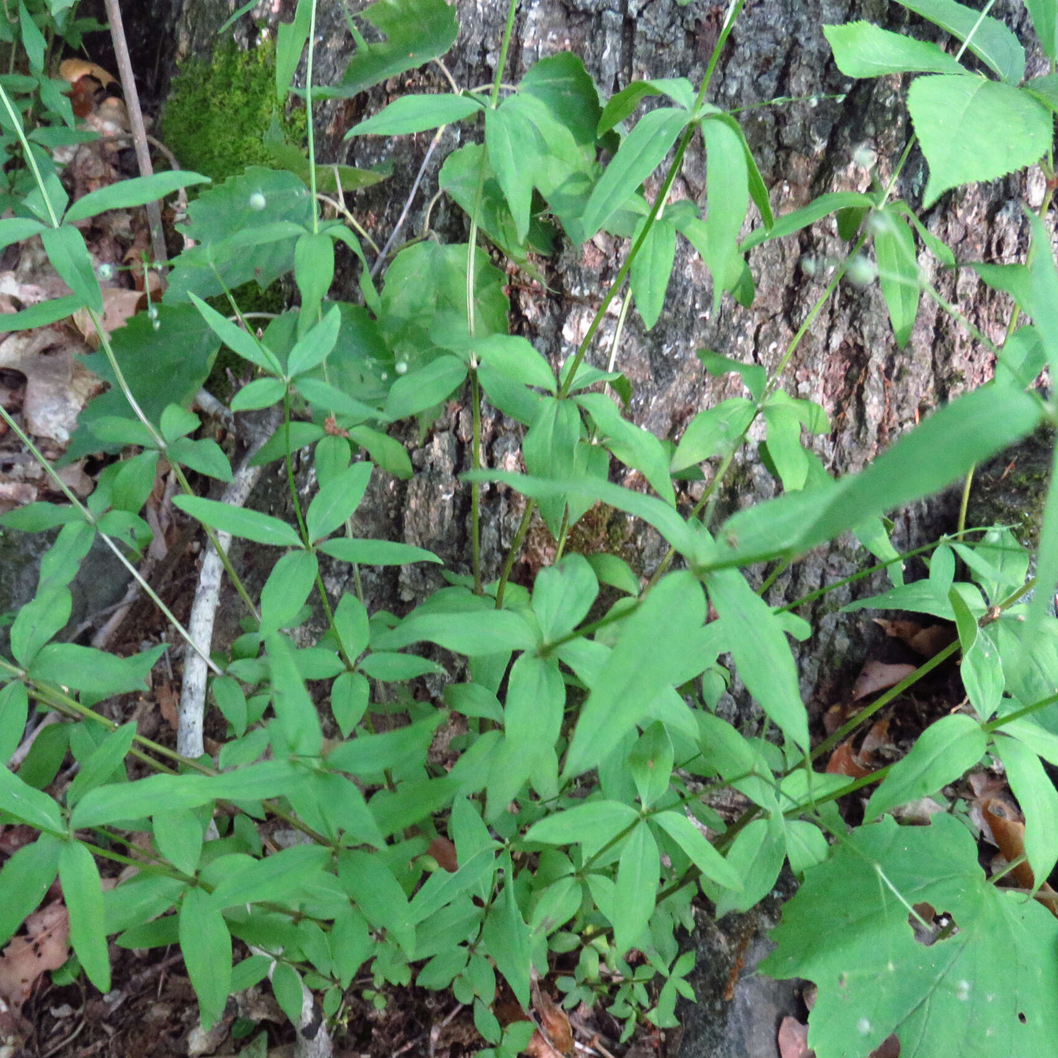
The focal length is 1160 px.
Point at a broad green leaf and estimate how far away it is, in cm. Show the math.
Position in the image: (914, 464)
Endpoints: (734, 562), (1034, 398)
Span in the image = sqrt((1034 - 734)**2 + (562 - 398)**2) = 342 px
Physical span ~ 6.9 cm
Distance from the camera = focal length * physical span / span in the image = 1160 * 6.9 / 342 = 23.4 cm
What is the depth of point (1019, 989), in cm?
35.9
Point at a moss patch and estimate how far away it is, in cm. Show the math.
Position in the image: (225, 110)
Endpoints: (185, 166), (273, 41)
Span in the image = sqrt((273 - 185)**2 + (166 - 41)**2) = 153 px
Physical span ~ 7.3 cm
Distance from the camera = focal length * physical span / span in the image = 1160 * 7.3 / 153 = 55.3 cm
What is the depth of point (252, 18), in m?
0.524
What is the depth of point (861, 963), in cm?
36.7
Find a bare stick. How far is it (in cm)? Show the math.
Position in the image: (206, 613)
Endpoints: (180, 755), (254, 438)
Span in the image = sqrt((254 - 180)**2 + (755 - 438)**2) = 326 px
Physical span ~ 14.3 cm
Distance from the camera = focal length * physical span / span in the image = 1160 * 14.3 / 326 = 50.9 cm
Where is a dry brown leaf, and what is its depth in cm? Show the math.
Position in the image: (30, 955)
Endpoints: (1, 995), (65, 907)
Span in the image = sqrt((65 - 1)**2 + (995 - 907)**2) = 109 px
Physical span ~ 4.7 cm
Distance from the camera = focal length * physical span / span in the image = 1160 * 4.7 / 109 = 50.0 cm
